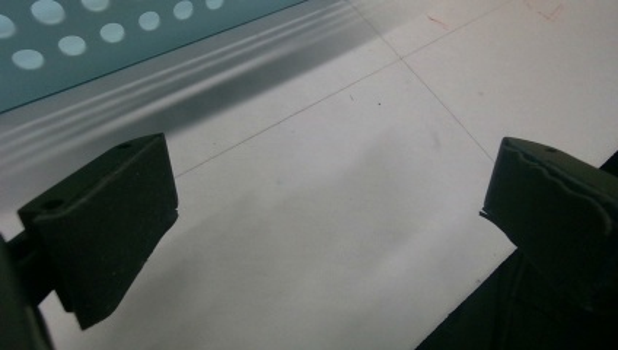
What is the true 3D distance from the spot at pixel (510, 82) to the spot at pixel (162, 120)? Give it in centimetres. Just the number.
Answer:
18.9
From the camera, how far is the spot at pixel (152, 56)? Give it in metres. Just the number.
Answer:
0.150
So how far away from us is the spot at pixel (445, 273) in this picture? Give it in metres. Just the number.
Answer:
0.133
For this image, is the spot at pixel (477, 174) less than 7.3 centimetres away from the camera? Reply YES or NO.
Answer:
NO
